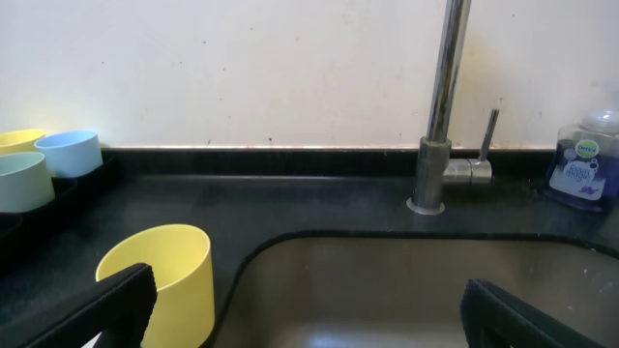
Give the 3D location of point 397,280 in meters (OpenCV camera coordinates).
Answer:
(0.113, 0.132, 0.402)

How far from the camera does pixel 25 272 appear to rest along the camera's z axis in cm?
33.7

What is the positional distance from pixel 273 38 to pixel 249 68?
5.6cm

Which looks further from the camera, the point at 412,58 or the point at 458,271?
the point at 412,58

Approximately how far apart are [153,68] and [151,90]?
35 mm

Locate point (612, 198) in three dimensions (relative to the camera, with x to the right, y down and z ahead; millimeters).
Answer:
(403, 28, 417)

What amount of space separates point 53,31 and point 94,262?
1.185 ft

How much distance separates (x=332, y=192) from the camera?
0.469 meters

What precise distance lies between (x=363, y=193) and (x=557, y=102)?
1.066 ft

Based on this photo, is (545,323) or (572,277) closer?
(545,323)

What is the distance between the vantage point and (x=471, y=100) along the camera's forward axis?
47.9 centimetres

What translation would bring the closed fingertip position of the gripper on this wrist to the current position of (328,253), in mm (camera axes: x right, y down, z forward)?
(25, 65, 294)

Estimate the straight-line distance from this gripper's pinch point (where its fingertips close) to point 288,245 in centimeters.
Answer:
28.4

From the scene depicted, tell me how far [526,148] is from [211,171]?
0.513 metres

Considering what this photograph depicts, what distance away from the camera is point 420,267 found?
1.296ft

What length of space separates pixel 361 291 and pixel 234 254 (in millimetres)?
173

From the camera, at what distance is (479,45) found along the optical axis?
17.64 inches

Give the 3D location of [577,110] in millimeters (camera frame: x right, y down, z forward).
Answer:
(409, -101, 476)

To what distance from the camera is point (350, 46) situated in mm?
450

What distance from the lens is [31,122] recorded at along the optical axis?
52.9cm

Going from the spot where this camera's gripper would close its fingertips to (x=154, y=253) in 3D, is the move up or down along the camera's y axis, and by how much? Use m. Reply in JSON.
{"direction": "down", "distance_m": 0.033}

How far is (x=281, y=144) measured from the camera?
1.695ft

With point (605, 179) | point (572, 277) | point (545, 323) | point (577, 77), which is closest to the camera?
point (545, 323)

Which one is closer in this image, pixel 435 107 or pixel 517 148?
pixel 435 107

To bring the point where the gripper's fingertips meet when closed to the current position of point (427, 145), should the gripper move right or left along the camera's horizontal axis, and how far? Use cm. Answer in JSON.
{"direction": "right", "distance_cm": 14.6}

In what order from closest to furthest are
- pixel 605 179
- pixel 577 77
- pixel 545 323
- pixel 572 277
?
pixel 545 323
pixel 572 277
pixel 605 179
pixel 577 77

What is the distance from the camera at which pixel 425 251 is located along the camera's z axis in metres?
0.388
